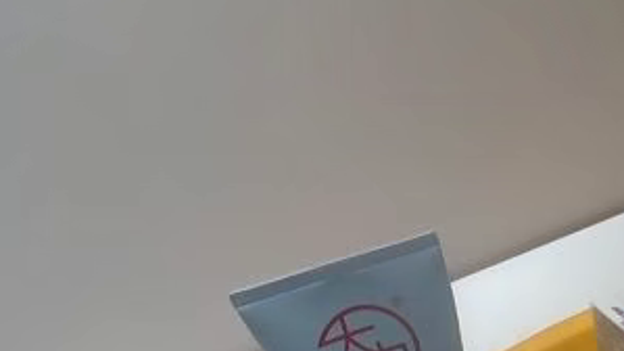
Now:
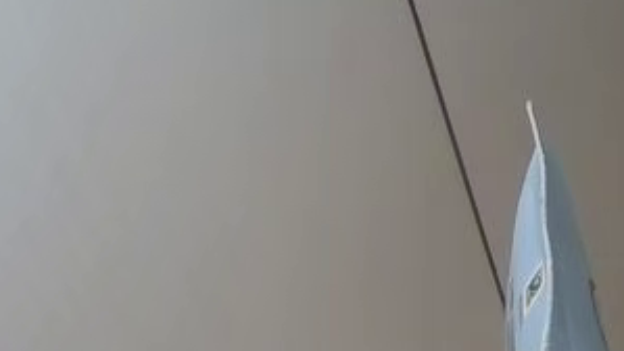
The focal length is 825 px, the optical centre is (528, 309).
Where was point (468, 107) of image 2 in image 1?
out of view
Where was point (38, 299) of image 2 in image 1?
out of view
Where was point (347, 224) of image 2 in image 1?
out of view
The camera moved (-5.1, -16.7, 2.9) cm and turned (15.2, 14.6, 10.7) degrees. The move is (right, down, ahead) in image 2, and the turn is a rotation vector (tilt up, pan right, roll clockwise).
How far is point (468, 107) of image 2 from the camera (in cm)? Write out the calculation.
Match in image 1: out of view, so can't triangulate
Estimated depth ≈ 52.7 cm
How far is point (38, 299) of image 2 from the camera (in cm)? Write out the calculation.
Match in image 1: out of view, so can't triangulate
Estimated depth ≈ 38.3 cm
